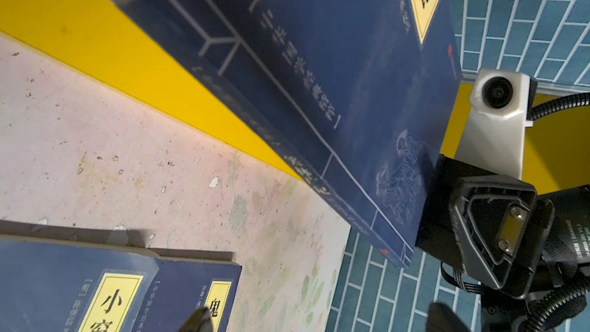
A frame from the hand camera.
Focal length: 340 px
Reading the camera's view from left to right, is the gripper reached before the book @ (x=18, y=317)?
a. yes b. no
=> b
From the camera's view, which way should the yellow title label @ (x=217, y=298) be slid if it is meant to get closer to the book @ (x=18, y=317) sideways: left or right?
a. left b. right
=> a
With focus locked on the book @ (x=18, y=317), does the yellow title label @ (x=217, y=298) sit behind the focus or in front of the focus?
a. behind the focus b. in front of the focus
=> a
